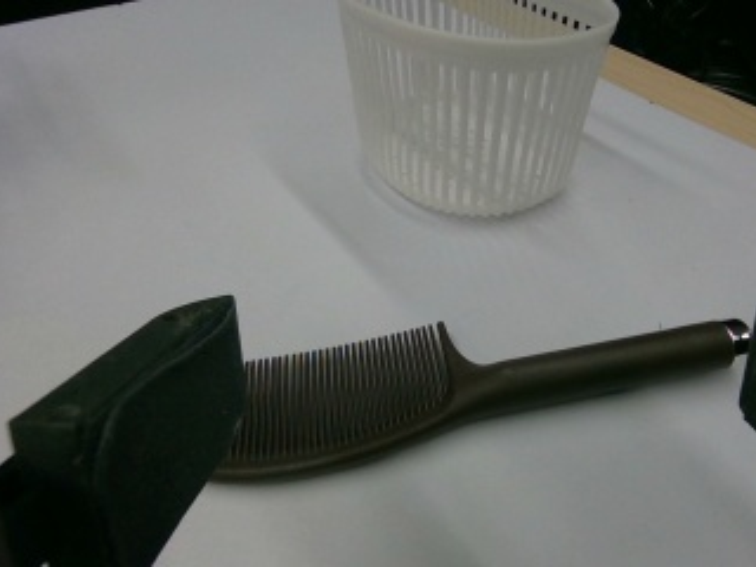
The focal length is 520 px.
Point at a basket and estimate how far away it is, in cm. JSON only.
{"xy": [476, 69], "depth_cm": 20.0}
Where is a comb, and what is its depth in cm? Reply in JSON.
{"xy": [346, 402], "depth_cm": 18.5}
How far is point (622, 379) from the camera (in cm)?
18.6
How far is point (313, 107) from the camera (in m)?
0.345
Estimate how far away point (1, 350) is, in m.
0.208
